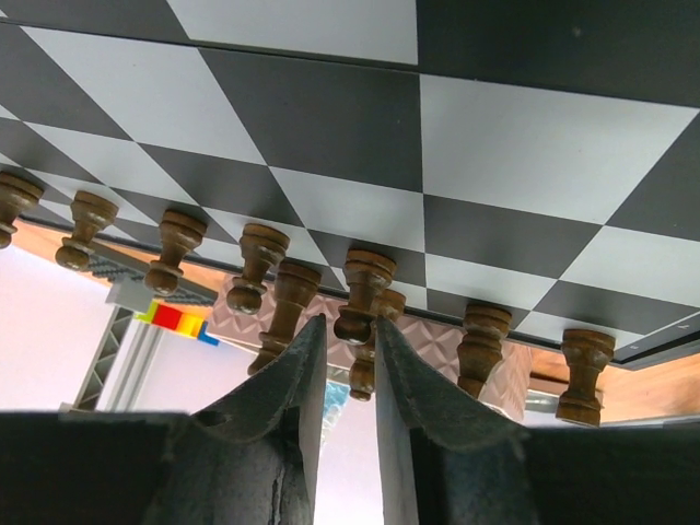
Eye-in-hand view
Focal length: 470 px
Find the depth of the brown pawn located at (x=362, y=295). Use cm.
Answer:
14.7
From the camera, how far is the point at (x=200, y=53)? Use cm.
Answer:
7.5
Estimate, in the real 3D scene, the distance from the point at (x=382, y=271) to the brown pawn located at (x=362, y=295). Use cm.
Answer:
1.0
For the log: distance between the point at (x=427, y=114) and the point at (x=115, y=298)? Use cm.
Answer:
43.5
